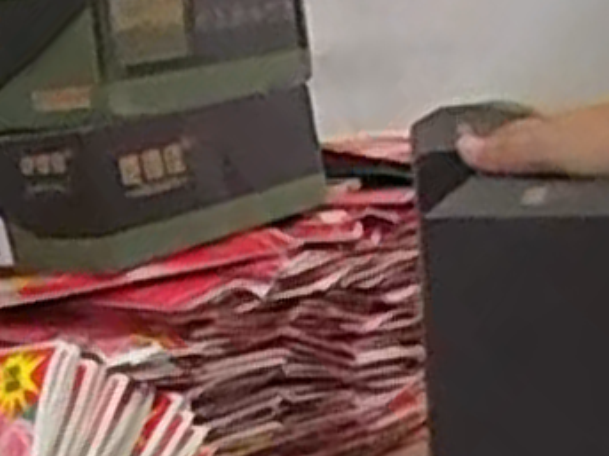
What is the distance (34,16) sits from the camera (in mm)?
1201

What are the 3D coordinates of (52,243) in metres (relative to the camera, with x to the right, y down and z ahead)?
(-0.215, 0.014, 1.169)

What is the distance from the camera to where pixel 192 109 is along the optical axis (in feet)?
4.141

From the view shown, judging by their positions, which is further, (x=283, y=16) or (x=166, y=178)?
(x=283, y=16)

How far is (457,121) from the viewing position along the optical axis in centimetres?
113.5

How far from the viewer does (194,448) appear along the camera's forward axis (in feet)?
3.690

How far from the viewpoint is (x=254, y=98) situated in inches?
52.11

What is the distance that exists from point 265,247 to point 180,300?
122 mm

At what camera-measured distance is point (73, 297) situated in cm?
116.1

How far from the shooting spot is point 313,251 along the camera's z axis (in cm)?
128.7

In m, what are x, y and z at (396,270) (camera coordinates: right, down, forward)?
(0.090, 0.042, 1.387)

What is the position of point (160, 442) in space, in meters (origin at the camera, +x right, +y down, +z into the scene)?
(-0.114, 0.171, 1.097)

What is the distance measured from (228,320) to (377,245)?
0.756 feet

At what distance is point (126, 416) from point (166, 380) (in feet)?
0.163

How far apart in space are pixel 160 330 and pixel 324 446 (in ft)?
0.773

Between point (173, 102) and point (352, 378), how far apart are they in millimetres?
318

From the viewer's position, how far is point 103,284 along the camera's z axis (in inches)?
46.15

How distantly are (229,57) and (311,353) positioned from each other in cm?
28.8

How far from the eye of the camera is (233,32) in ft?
4.269
